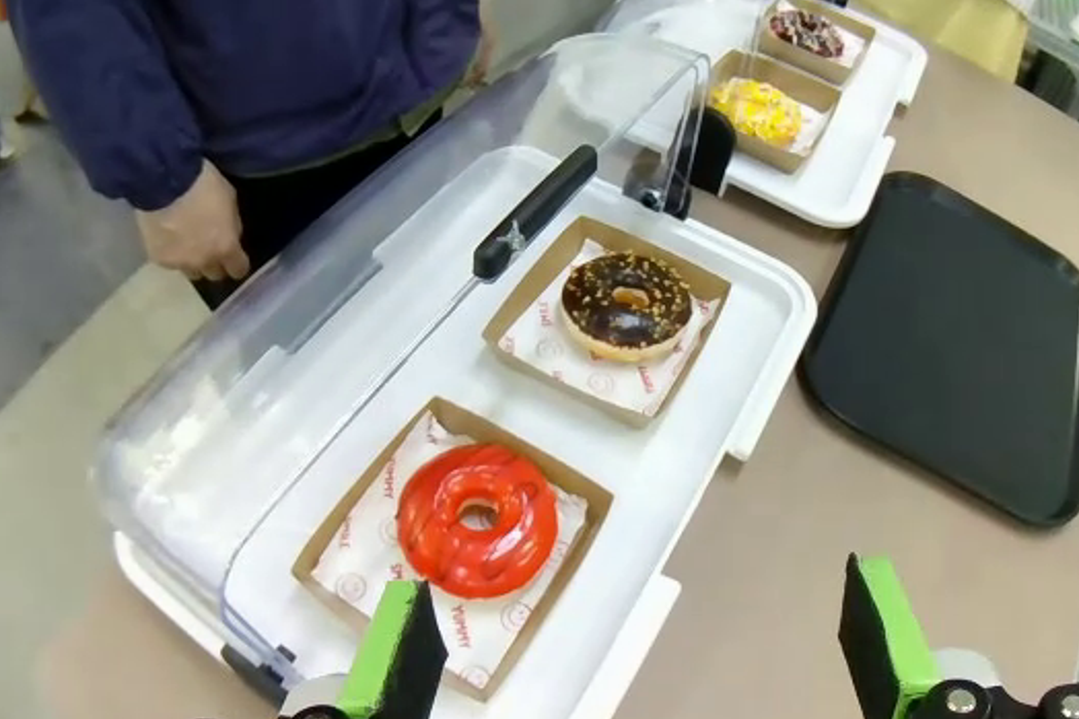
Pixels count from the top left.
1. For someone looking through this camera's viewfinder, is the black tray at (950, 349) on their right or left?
right
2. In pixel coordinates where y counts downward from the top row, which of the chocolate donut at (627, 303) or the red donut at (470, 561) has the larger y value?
the red donut
